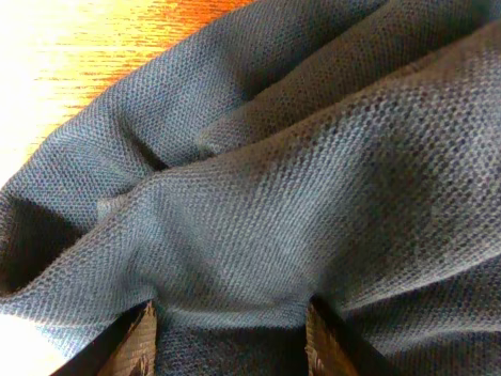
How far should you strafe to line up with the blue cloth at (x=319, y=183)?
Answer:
right by 1.9 centimeters
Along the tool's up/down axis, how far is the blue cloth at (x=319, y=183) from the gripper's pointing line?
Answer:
up by 4.2 centimeters
